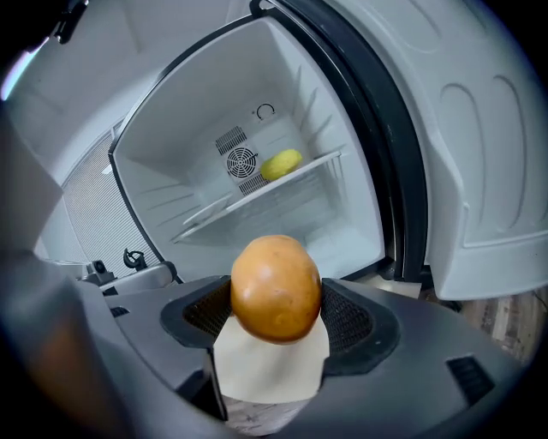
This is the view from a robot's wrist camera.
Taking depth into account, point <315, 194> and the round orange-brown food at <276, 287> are 0.303m apart.
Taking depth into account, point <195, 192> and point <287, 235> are 0.302m apart.
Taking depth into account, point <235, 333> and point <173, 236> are 0.245m apart.
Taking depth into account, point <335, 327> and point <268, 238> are 0.076m apart.
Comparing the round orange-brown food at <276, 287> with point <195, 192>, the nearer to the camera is the round orange-brown food at <276, 287>.
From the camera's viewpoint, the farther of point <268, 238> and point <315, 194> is point <315, 194>.
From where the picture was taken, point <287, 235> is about 0.377m away.
